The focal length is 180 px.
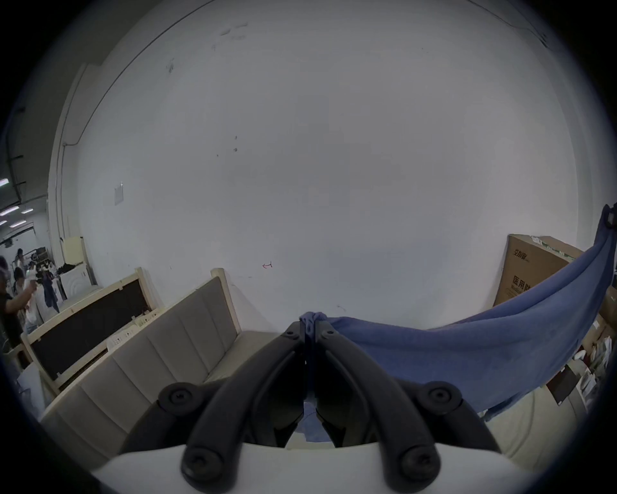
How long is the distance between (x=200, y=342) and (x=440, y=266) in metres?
1.09

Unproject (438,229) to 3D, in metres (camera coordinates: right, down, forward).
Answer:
(0.543, -0.077, 0.639)

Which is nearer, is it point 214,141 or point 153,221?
point 214,141

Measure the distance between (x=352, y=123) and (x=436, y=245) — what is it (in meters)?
0.61

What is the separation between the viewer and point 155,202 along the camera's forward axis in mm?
840

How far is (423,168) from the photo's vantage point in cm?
58.8

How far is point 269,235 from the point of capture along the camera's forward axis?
773 millimetres

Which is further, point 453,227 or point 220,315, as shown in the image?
point 220,315

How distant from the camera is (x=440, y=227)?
0.64 m

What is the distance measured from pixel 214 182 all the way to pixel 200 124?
340mm

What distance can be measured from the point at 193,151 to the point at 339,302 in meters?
1.03

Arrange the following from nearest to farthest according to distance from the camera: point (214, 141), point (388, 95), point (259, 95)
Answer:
point (388, 95) → point (259, 95) → point (214, 141)

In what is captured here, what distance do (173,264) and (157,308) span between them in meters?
0.61

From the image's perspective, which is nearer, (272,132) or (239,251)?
(272,132)

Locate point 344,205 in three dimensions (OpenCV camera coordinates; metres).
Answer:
(0.140, -0.162, 0.689)

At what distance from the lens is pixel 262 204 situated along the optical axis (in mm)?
739

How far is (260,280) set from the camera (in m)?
0.84

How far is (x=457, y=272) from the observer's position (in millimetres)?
667

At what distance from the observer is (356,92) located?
54.7cm

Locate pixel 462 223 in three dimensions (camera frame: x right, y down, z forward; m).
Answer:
(0.665, -0.106, 0.607)

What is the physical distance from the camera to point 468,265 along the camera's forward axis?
0.65 m

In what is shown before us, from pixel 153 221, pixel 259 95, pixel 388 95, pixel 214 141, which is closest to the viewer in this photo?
pixel 388 95

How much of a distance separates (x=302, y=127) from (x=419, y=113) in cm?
49.4
